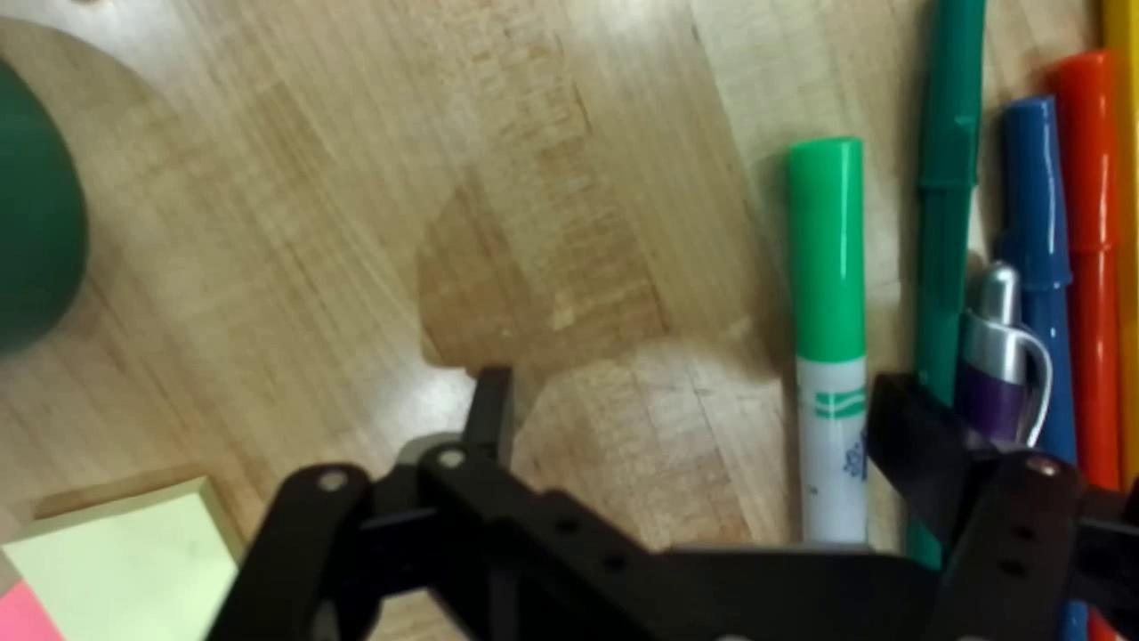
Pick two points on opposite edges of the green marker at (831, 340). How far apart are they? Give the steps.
Actual size ≈ 1.4 cm
Opposite edges: (796, 341), (865, 340)
Size in the image = sqrt((865 - 796)^2 + (341 - 340)^2) = 69 px
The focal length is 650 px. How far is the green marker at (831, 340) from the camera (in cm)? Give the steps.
Depth = focal length * actual size / size in the image = 650 * 1.4 / 69 = 13.2 cm
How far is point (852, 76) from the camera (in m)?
0.135
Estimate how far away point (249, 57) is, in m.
0.133
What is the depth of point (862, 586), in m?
0.087
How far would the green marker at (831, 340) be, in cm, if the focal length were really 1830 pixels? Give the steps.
Depth = focal length * actual size / size in the image = 1830 * 1.4 / 69 = 37.1 cm
